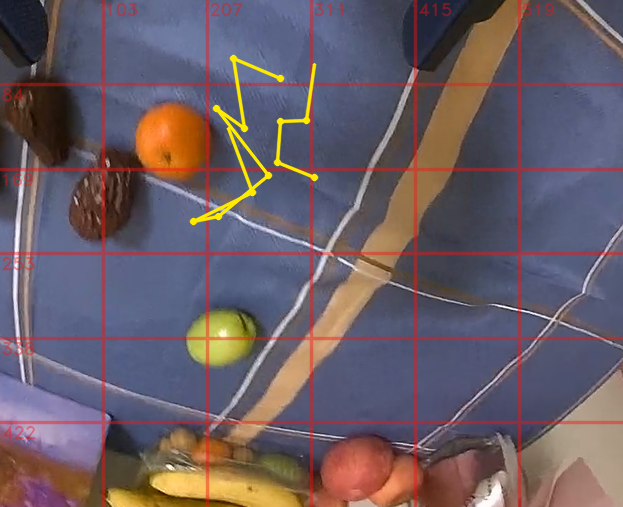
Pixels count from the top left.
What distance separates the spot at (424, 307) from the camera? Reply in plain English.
The camera is 30.7cm from the spot at (424, 307).
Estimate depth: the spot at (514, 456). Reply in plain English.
Depth: 40.4cm.
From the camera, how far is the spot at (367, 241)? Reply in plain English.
Roughly 26.6cm from the viewpoint.
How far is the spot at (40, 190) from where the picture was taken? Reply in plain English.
The camera is 22.7cm from the spot at (40, 190).
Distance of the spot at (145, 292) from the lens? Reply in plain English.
28.2cm.
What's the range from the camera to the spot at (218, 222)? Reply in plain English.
I'd say 25.1cm.
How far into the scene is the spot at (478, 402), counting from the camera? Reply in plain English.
Maybe 41.2cm.
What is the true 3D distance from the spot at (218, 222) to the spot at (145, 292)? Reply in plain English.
Somewhere around 8.2cm.
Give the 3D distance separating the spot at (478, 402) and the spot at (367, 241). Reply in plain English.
26.7cm
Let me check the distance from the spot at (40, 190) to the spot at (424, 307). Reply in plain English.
~27.7cm
